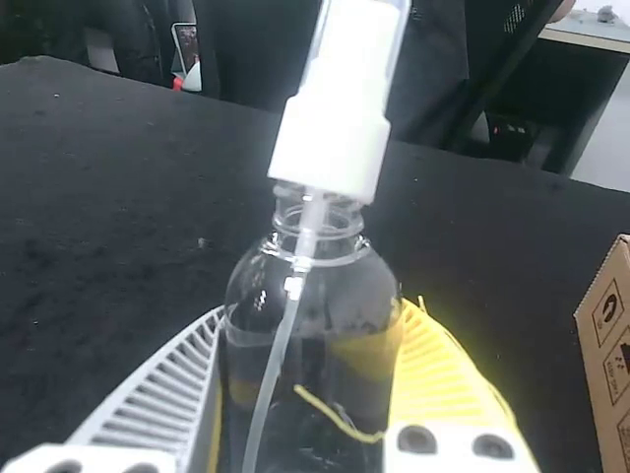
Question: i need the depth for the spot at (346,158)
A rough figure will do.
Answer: Around 0.09 meters.

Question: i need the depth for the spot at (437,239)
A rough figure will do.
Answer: Around 0.29 meters.

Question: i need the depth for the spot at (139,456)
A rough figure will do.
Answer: Around 0.07 meters.

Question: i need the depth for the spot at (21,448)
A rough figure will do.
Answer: Around 0.15 meters.

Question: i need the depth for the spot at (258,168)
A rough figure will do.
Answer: Around 0.34 meters.

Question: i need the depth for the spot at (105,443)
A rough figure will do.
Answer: Around 0.08 meters.

